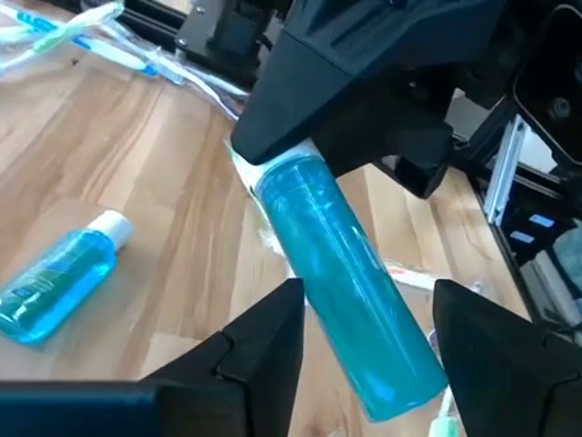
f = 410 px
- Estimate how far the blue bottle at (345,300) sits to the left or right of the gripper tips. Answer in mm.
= left by 6
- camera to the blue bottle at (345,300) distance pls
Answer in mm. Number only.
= 111
